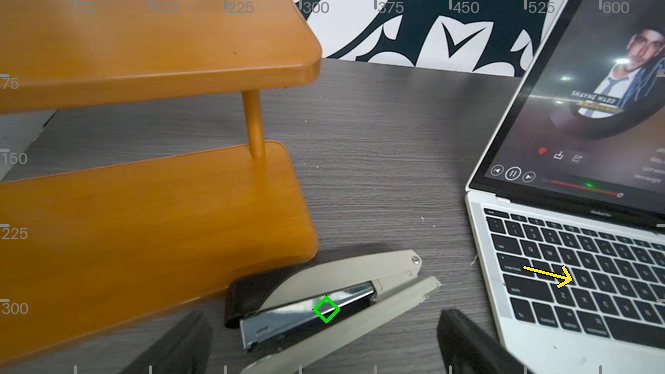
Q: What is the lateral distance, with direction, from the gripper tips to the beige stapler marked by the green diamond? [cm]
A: right: 0.5 centimeters
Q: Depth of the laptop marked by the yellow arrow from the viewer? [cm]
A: about 22.5 centimeters
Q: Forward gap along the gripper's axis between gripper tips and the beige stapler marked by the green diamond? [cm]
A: about 4.8 centimeters
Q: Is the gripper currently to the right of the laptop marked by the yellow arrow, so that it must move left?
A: no
